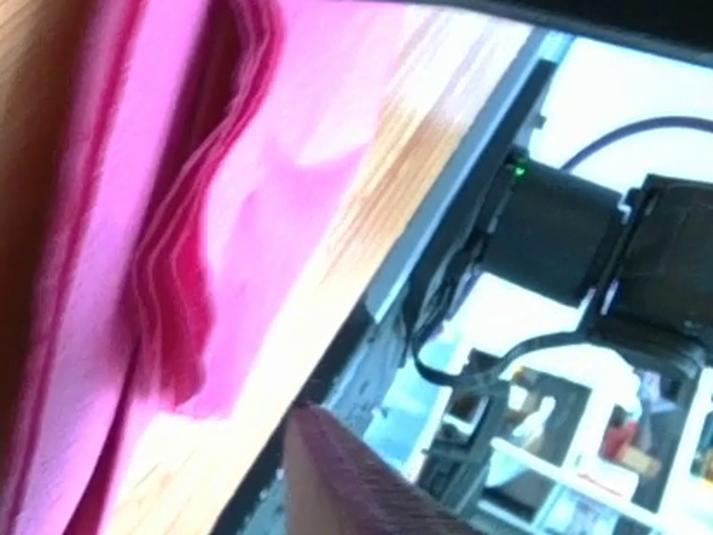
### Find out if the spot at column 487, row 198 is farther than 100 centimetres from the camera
no

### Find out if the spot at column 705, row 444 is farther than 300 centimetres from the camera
yes

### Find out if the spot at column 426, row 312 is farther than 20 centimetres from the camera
yes

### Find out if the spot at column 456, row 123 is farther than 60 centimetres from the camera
no

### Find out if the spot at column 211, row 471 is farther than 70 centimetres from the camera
no

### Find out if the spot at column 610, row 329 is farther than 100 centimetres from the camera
no

